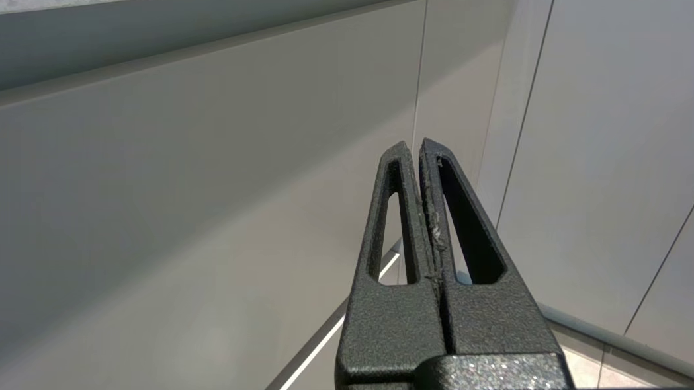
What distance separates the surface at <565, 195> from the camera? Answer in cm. 83.8 centimeters
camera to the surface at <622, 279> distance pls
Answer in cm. 85.6 centimeters
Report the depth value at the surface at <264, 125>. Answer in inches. 12.6 inches
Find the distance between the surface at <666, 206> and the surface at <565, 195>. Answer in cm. 17.2 centimeters
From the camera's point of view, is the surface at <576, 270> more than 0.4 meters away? yep
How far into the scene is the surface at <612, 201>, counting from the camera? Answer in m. 0.791 meters
